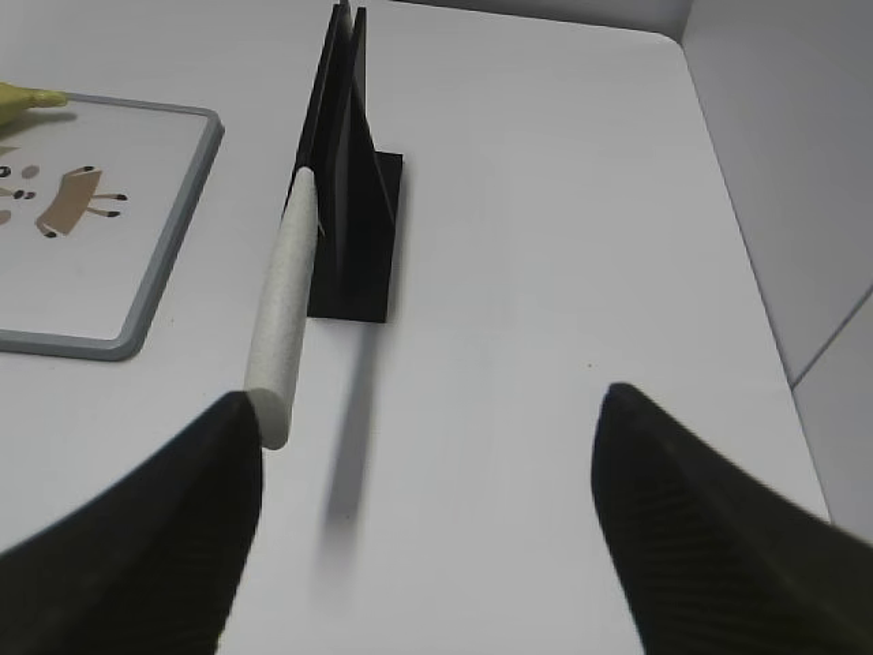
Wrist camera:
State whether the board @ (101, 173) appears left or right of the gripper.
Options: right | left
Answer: left
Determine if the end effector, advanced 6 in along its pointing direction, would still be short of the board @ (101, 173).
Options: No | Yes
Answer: Yes
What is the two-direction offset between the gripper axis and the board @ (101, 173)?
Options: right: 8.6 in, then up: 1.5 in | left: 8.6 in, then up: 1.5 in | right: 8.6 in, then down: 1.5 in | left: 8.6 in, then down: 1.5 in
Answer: left: 8.6 in, then down: 1.5 in
